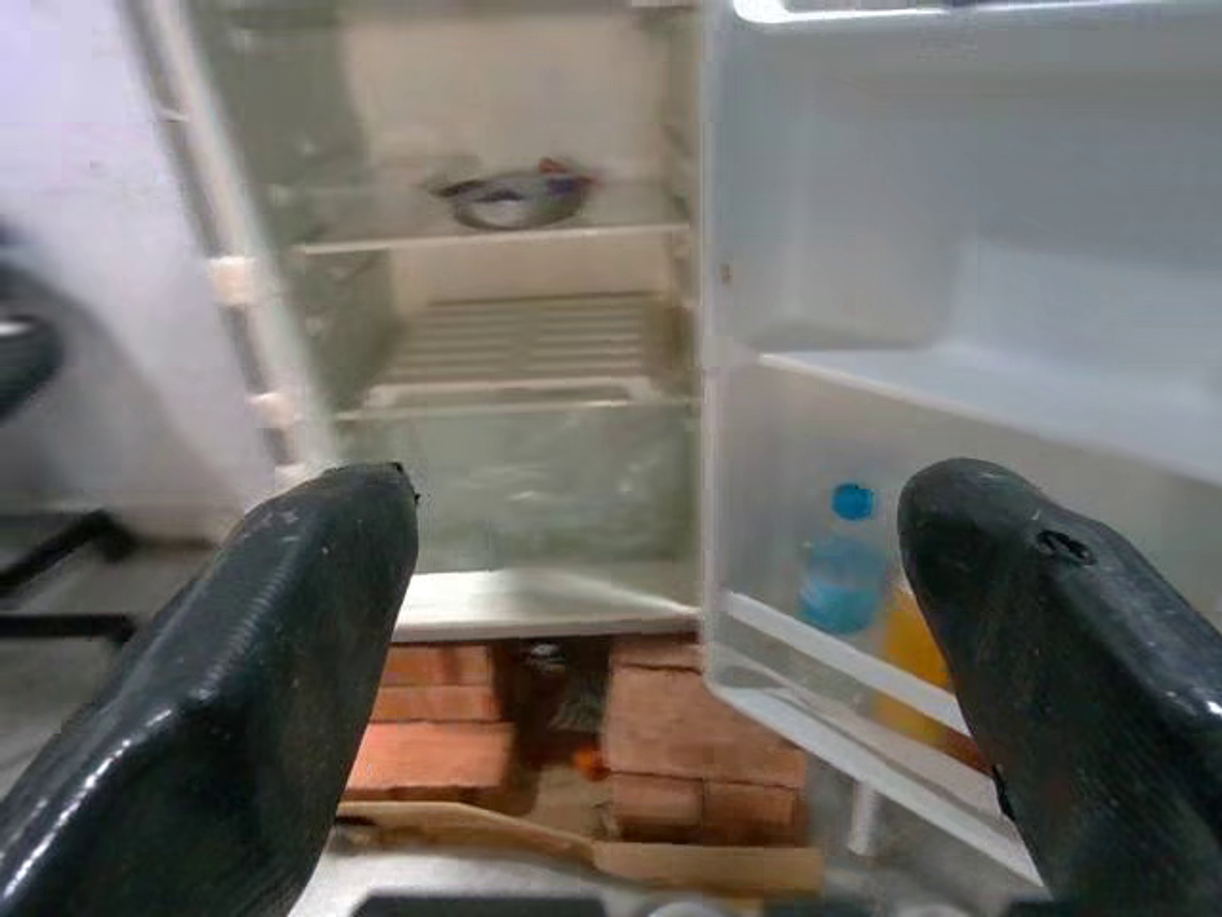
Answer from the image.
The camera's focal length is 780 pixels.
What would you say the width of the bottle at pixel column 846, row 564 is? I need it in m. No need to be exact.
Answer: 0.06 m.
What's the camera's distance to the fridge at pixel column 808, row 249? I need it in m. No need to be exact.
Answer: 0.54 m.
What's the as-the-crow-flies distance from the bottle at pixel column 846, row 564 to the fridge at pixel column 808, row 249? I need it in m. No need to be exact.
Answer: 0.24 m.
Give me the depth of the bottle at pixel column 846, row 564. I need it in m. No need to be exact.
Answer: 0.59 m.
